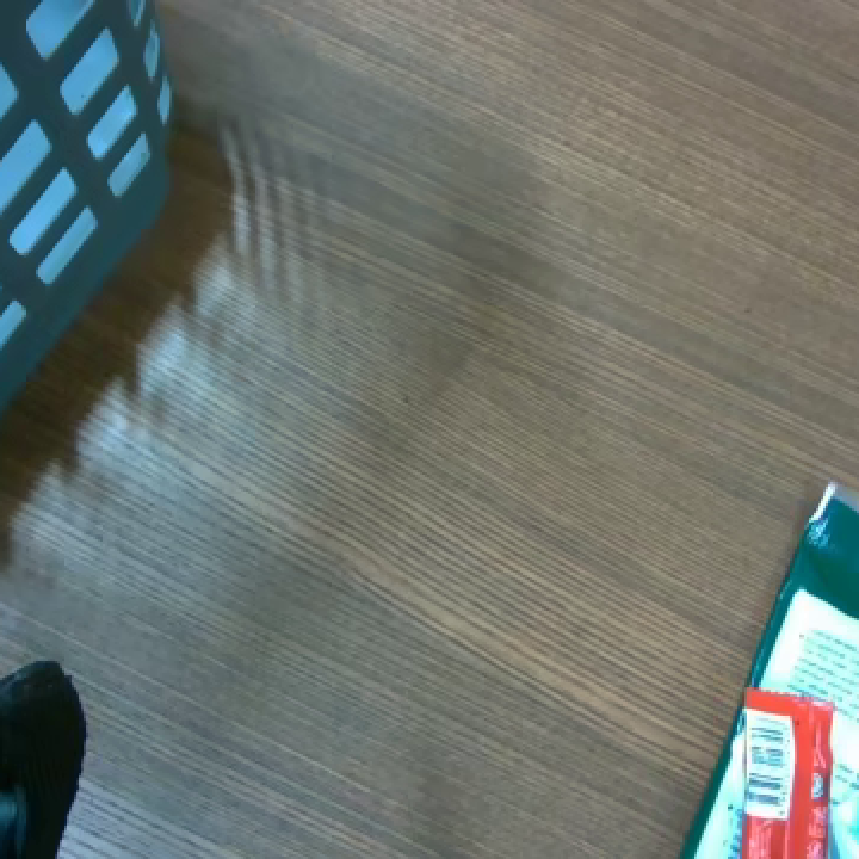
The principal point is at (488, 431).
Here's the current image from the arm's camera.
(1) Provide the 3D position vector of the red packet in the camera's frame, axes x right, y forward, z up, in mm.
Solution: [107, 273, -117]
